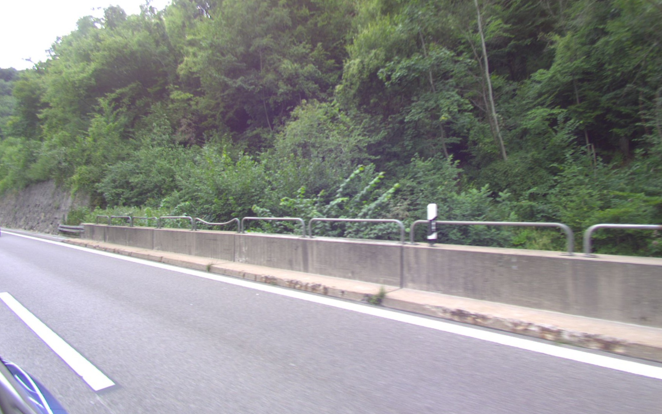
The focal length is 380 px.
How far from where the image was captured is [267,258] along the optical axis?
856 cm

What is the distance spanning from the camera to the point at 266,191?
1519cm

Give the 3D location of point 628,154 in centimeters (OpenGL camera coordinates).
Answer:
(1622, 277, -2021)

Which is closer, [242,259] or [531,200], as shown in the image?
[242,259]

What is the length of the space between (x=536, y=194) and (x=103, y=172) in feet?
81.9

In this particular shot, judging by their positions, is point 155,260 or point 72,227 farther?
point 72,227

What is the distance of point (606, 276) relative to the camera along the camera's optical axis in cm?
435

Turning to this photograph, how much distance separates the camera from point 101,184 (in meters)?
22.4

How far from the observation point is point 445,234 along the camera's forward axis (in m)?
15.8

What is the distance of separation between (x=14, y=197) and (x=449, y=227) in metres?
44.9

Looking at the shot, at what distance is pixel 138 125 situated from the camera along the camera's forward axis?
2849cm

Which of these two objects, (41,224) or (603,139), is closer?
(603,139)

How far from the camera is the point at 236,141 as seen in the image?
25194mm

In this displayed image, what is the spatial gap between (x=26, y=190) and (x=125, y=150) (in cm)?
1890

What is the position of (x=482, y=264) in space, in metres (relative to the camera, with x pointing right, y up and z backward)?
(2.17, -0.80, -5.35)

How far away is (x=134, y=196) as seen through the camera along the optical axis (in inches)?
870

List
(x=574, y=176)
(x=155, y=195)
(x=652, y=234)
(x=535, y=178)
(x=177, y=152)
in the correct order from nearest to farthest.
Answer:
(x=652, y=234), (x=574, y=176), (x=535, y=178), (x=155, y=195), (x=177, y=152)

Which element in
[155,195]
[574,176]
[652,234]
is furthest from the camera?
[155,195]

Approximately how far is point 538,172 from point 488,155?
3399mm

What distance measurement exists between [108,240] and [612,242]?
1951 cm

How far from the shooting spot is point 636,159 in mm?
18712

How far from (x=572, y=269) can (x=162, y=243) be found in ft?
38.0

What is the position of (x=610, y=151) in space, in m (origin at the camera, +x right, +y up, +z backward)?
(15.88, 3.05, -21.04)
